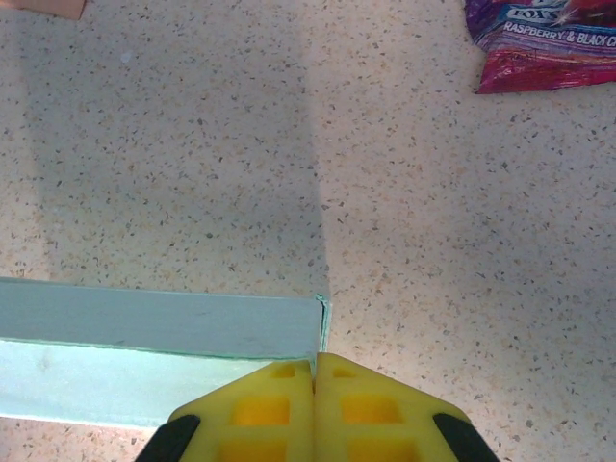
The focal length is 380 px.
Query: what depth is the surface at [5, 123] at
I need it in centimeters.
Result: About 24.6 cm from the camera.
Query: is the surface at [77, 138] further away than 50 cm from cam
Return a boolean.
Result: false
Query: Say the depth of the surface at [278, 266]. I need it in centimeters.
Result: Depth: 22.0 cm.
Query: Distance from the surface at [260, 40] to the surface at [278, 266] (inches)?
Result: I'd say 5.9 in.
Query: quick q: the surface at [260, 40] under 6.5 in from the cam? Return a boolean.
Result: false
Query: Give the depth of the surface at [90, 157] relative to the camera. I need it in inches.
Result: I'd say 9.4 in.
